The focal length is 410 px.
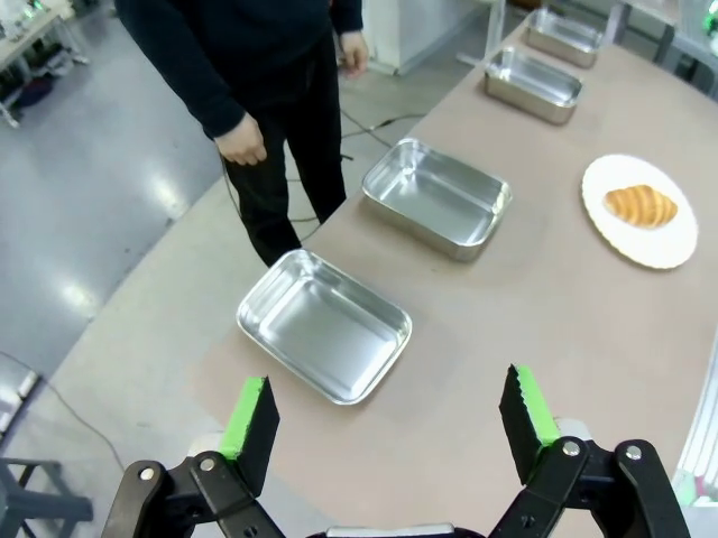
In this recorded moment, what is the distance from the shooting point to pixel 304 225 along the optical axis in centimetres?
172.6

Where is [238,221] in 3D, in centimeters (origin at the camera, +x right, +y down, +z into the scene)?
(-54.2, -24.1, 176.2)

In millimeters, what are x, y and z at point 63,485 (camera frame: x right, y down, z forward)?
(-1222, 871, 1194)

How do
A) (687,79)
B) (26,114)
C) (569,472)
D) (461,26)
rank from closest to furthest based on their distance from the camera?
1. (569,472)
2. (687,79)
3. (461,26)
4. (26,114)

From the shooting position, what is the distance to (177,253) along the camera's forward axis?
5.623ft

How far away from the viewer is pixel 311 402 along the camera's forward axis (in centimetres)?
46.2

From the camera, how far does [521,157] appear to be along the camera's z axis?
2.028 feet

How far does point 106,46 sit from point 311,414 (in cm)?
434.5

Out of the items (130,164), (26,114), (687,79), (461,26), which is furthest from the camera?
(26,114)

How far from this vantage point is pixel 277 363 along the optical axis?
1.604 feet

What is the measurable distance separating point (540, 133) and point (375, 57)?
5.804 feet

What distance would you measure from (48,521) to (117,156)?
2015mm

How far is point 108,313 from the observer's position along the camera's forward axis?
159.6cm

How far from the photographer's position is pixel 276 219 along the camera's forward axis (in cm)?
118.1

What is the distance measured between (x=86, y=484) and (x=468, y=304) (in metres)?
1.64

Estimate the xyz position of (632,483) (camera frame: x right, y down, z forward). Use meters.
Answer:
(0.065, 0.049, 0.072)

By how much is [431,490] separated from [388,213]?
1.149ft

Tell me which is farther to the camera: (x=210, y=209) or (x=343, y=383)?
(x=210, y=209)

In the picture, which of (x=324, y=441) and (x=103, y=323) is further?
(x=103, y=323)

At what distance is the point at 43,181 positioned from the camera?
2104 mm

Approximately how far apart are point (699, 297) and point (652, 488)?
23.85 inches

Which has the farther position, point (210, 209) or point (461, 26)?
point (461, 26)

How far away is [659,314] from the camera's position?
46.6 cm
